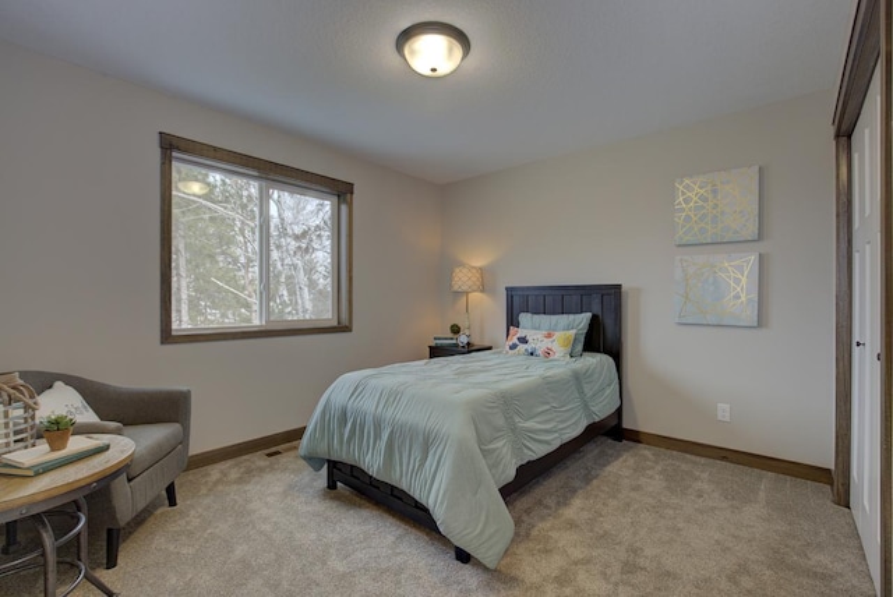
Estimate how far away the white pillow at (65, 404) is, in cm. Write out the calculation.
Endpoints: (37, 415), (100, 420)
Actual size ≈ 30.8 cm
Apparent size = √((100 - 37)² + (420 - 415)²) = 63 px
Focal length ≈ 420 px
Depth = focal length · actual size / apparent size = 420 · 30.8 / 63 = 205.3 cm
